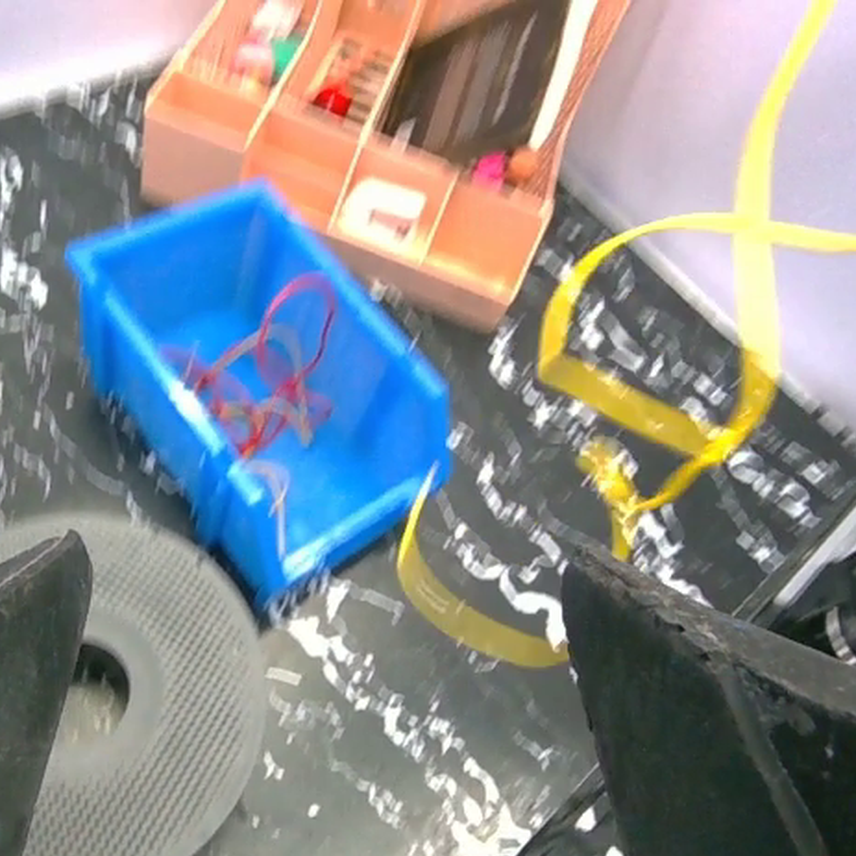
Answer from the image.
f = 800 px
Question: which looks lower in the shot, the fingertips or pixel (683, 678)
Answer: pixel (683, 678)

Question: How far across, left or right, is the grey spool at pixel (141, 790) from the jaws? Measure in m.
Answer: left 0.091 m

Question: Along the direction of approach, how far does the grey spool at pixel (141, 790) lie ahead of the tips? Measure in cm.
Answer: 4.0 cm

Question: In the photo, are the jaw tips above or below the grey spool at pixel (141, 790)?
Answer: above

